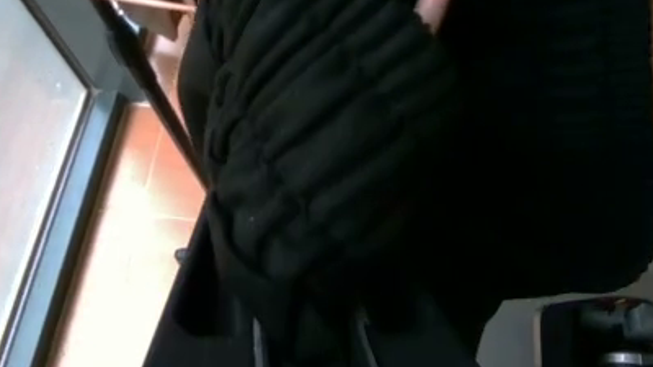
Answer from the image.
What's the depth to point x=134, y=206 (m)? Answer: 1.31 m
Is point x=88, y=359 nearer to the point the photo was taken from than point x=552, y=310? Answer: no
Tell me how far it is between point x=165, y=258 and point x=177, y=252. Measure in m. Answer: 0.06 m
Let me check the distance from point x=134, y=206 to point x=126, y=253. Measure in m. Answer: 0.13 m
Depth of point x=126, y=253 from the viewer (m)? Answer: 1.25 m
